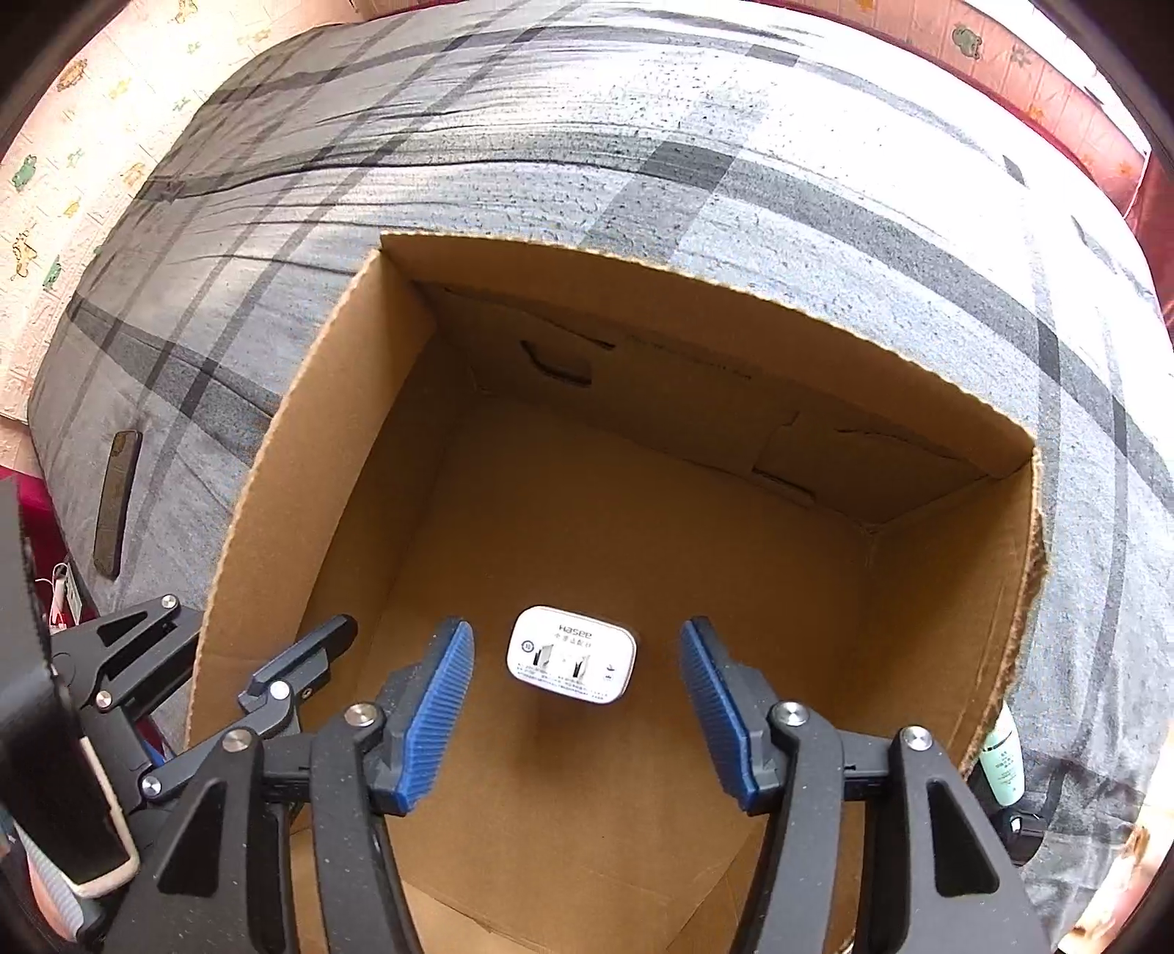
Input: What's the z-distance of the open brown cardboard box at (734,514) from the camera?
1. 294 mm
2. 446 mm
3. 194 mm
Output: 3
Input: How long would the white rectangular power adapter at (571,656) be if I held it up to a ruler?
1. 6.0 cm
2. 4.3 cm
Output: 2
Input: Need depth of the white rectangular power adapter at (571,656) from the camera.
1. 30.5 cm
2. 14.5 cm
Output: 2
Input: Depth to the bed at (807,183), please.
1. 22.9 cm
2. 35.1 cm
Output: 1
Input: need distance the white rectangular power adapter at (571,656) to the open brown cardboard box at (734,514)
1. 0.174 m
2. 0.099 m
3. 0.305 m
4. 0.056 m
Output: 2
